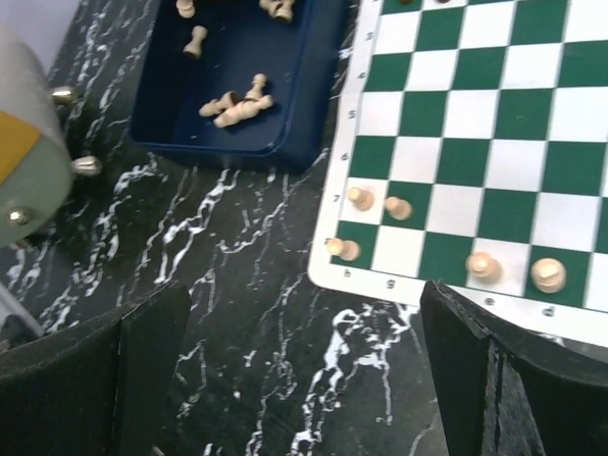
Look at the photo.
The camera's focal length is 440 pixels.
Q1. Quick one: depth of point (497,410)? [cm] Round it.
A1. About 8cm from the camera.

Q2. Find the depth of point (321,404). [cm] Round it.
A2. About 35cm.

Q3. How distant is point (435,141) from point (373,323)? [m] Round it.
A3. I get 0.15m.

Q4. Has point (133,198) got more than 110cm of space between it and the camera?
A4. No

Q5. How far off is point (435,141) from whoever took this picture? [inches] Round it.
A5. Looks like 13in.

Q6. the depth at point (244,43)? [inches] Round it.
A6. 18in or so.

